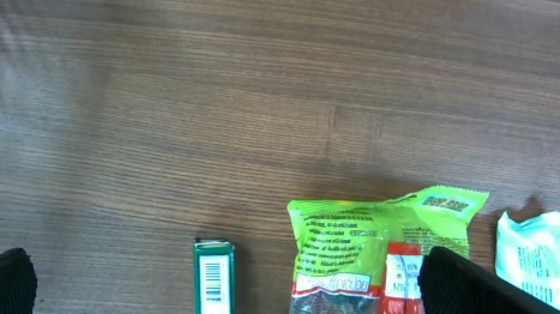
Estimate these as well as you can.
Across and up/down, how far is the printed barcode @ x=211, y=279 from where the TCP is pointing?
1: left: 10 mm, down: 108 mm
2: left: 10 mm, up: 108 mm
1

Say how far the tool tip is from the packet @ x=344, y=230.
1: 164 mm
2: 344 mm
1

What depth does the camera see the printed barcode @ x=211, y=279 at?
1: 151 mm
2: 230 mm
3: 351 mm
2

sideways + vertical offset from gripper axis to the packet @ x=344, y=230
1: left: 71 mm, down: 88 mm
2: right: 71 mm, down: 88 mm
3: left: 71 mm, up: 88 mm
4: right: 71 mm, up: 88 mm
2

